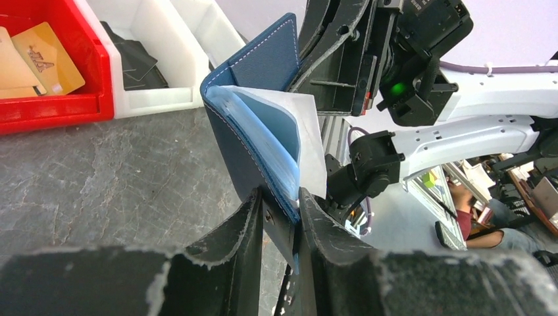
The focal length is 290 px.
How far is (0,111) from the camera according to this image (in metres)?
0.23

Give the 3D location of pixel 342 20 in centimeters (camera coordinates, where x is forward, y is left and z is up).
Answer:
(20.9, -4.4, 10.2)

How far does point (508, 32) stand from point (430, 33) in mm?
474

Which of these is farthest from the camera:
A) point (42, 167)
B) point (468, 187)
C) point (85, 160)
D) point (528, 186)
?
point (528, 186)

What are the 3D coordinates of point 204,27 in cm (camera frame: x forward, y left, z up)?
(50.1, 13.9, 23.3)

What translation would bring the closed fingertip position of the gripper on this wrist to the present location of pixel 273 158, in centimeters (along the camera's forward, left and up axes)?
(-2.7, 0.2, 1.9)

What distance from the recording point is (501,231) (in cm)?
275.3

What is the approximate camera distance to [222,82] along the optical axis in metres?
0.14

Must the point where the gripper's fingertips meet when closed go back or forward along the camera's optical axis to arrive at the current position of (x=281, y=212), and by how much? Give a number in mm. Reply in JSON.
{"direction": "back", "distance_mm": 25}

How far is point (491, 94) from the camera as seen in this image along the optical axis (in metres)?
0.34

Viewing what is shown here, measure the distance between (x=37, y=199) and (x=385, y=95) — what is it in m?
0.36

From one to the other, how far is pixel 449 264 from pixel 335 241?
0.160 feet

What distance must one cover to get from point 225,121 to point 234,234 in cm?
5.7

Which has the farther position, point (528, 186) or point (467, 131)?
point (528, 186)

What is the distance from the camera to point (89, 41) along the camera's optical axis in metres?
0.28

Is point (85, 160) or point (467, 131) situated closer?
point (85, 160)

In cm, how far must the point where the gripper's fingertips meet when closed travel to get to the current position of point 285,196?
3.0

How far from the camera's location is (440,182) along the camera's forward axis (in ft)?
3.42

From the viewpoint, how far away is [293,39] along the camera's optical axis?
175 mm

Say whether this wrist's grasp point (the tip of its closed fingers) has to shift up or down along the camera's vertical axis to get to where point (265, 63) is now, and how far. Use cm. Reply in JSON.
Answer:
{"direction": "up", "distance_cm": 7.4}

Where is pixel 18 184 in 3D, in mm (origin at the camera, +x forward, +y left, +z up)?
(244, 230, -22)

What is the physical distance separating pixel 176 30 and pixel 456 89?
36.0 centimetres

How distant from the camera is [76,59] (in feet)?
0.97

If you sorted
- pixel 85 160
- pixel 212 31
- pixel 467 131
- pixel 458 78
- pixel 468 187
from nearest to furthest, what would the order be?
pixel 85 160 < pixel 458 78 < pixel 467 131 < pixel 212 31 < pixel 468 187

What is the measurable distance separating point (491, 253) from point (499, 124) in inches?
18.72

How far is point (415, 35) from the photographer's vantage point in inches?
10.56

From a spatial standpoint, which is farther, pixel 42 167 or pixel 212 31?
pixel 212 31
